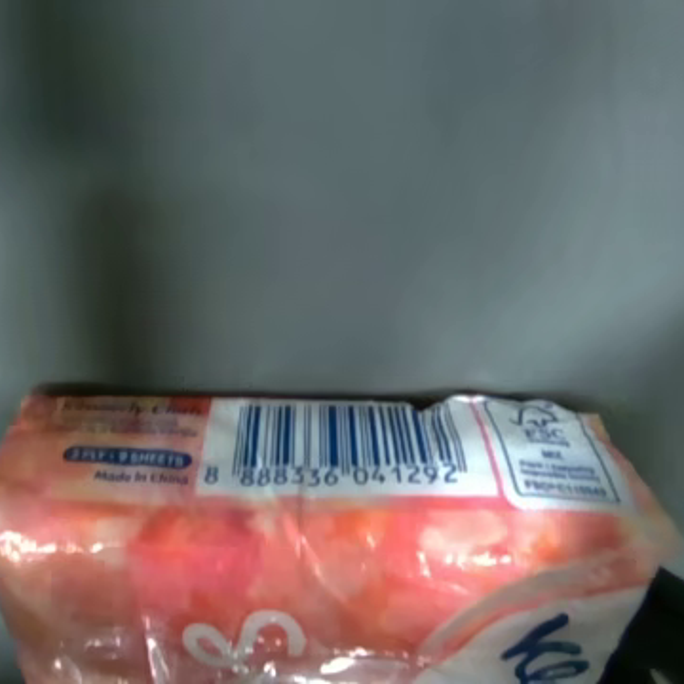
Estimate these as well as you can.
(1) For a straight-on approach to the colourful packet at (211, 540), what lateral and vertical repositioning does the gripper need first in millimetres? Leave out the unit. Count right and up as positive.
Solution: [-4, 28]
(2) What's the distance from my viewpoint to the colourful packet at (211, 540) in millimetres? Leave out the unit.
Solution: 61
